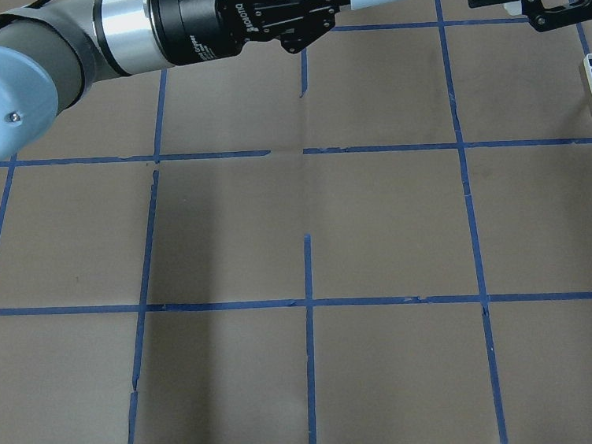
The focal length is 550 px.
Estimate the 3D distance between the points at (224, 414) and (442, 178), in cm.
46.4
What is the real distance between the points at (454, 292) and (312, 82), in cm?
40.9
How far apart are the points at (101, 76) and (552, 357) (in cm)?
66.9
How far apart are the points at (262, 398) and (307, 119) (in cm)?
42.8
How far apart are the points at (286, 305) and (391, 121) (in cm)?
33.9
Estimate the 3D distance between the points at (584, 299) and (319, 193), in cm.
40.3
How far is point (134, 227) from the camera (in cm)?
85.0
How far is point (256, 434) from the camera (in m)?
0.717
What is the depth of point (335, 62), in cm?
95.0
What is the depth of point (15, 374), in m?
0.769
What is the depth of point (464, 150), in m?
0.867
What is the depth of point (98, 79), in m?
0.485
